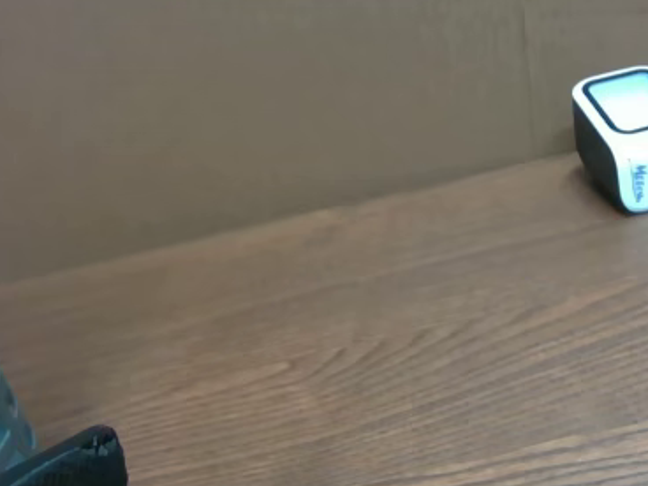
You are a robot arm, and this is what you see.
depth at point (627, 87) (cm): 47.8
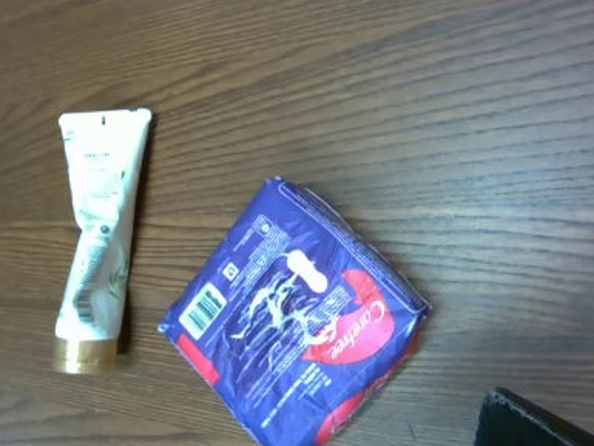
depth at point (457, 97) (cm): 32.5
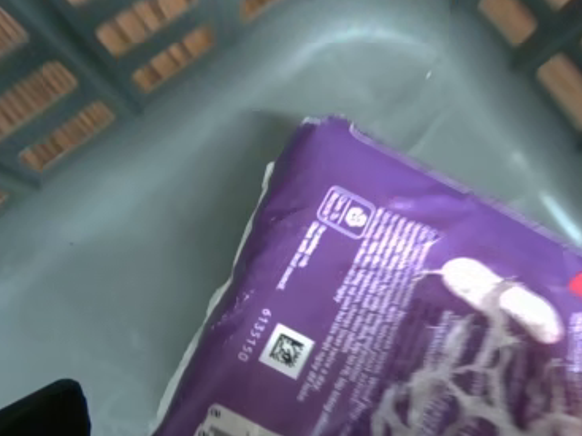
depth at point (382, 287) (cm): 11.7
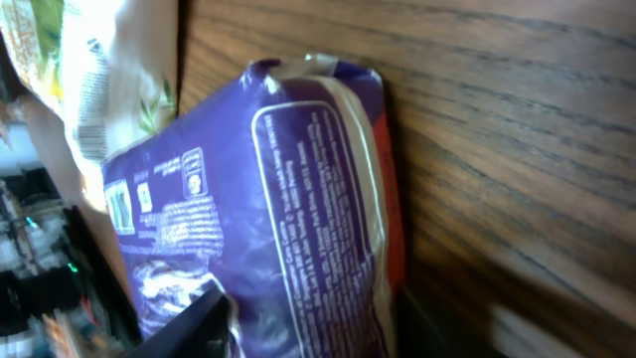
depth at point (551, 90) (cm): 7.3
